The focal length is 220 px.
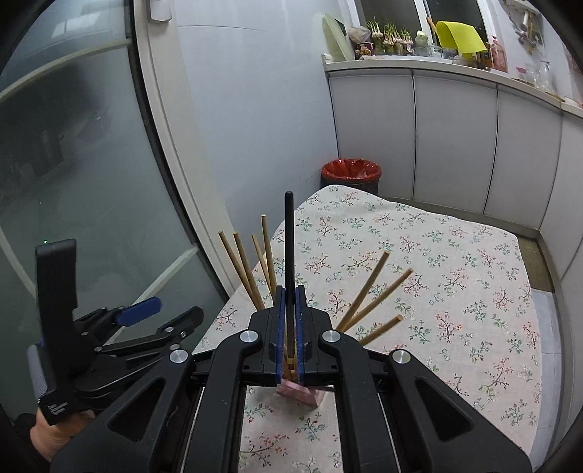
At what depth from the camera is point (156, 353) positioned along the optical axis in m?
0.11

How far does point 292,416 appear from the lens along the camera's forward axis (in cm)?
23.0

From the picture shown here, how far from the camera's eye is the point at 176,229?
1.079 feet

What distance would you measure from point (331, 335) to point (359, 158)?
1.09 meters

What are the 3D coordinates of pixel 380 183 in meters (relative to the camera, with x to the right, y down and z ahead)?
(0.447, -0.272, 1.051)

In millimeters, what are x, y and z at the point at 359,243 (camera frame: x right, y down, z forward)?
(150, 12, 481)

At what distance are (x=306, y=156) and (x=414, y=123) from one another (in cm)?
51.2

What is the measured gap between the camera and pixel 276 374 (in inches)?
2.43

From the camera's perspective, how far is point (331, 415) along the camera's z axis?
223mm

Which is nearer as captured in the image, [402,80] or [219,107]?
[219,107]

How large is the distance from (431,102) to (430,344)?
91.4 centimetres

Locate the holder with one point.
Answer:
[302, 395]

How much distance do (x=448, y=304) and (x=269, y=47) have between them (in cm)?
82.6

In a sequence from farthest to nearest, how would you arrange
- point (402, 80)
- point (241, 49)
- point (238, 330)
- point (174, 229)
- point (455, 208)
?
1. point (455, 208)
2. point (402, 80)
3. point (241, 49)
4. point (238, 330)
5. point (174, 229)

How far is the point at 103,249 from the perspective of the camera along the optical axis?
0.729 feet

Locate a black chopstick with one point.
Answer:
(289, 247)

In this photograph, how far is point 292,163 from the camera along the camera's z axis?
2.491 feet

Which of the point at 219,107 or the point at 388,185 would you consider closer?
the point at 219,107

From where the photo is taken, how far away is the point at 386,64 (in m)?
0.67
